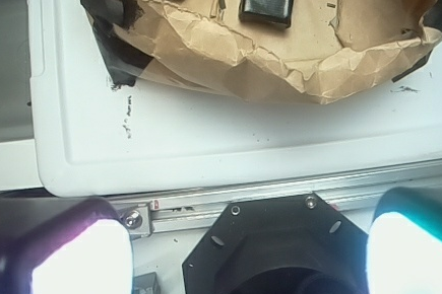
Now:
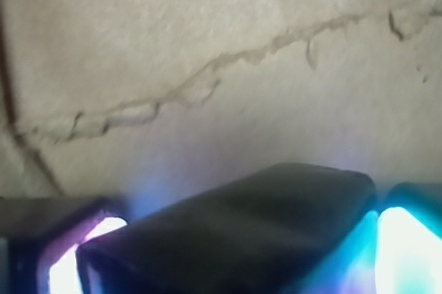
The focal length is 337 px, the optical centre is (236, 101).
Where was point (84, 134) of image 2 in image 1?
out of view
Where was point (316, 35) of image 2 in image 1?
out of view
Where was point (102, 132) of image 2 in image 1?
out of view
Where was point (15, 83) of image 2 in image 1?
out of view
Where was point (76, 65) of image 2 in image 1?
out of view
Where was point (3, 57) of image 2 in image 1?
out of view
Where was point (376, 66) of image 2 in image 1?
out of view
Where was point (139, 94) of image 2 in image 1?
out of view
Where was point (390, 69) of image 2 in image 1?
out of view
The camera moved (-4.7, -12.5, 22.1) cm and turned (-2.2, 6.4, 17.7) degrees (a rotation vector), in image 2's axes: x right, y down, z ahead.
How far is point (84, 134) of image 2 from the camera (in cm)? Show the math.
In image 1: out of view, so can't triangulate
Estimated depth: about 6.4 cm
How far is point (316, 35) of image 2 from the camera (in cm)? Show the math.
In image 1: out of view, so can't triangulate
Estimated depth: about 6.9 cm
